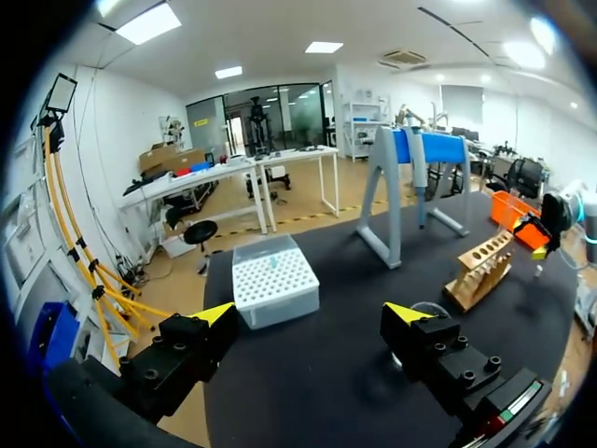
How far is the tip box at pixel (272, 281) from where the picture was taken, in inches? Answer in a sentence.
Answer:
The tip box at pixel (272, 281) has a depth from the camera of 11.8 inches.
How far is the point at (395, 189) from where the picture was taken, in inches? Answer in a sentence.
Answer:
The point at (395, 189) has a depth from the camera of 13.1 inches.
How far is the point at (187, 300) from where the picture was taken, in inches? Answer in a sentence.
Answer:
The point at (187, 300) has a depth from the camera of 52.2 inches.
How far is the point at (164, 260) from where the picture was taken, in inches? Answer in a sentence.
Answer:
The point at (164, 260) has a depth from the camera of 70.0 inches.
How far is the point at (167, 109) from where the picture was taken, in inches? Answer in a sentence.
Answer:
The point at (167, 109) has a depth from the camera of 112.3 inches.
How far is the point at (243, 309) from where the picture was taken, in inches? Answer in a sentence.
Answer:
The point at (243, 309) has a depth from the camera of 10.2 inches.
